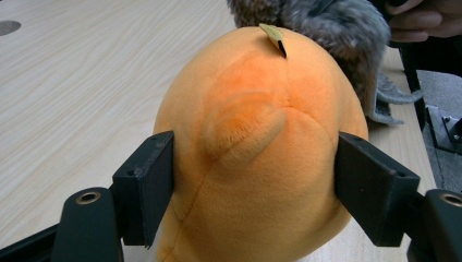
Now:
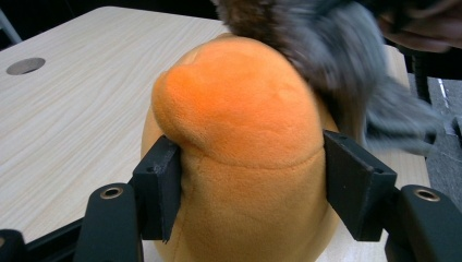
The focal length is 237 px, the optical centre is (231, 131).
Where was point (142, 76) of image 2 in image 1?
[133, 44]
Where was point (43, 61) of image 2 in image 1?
[18, 25]
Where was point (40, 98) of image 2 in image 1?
[19, 62]
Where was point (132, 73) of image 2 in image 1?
[122, 40]
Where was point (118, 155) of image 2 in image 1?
[112, 119]
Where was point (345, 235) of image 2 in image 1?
hidden
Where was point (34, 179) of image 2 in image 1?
[18, 142]
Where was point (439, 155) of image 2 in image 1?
hidden
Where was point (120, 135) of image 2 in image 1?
[113, 100]
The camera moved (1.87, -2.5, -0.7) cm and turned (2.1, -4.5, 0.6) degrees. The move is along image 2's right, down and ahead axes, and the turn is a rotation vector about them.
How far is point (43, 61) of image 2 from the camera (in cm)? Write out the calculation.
Same point in image 1: (18, 25)
Lens distortion: small
With the camera's turn undone = (18, 25) rotated by (-2.1, 4.5, -0.6) degrees = (51, 43)
Parallax in y = 43 − 61 = -18 px
Pixels from centre = 43 − 131 = -88 px
Depth = (focal length × move down − pixels from centre × move ahead) / parallax = (237 × (-2.5) − (-88) × (-0.7)) / (-18) = (-592.5 − 61.6) / (-18) = -654.1 / (-18) = 36.3 cm
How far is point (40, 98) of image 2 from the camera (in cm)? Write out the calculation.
Same point in image 1: (19, 62)
Lens distortion: small
With the camera's turn undone = (19, 62) rotated by (-2.1, 4.5, -0.6) degrees = (52, 77)
Parallax in y = 77 − 98 = -21 px
Pixels from centre = 77 − 131 = -54 px
Depth = (focal length × move down − pixels from centre × move ahead) / parallax = (237 × (-2.5) − (-54) × (-0.7)) / (-21) = (-592.5 − 37.8) / (-21) = -630.3 / (-21) = 30.0 cm
